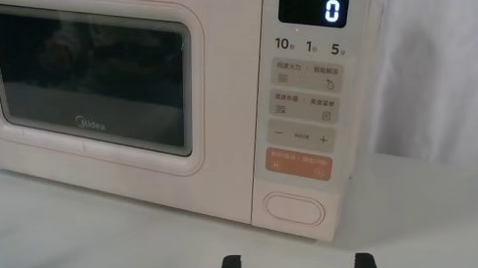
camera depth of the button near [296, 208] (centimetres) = 36
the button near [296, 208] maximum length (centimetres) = 6
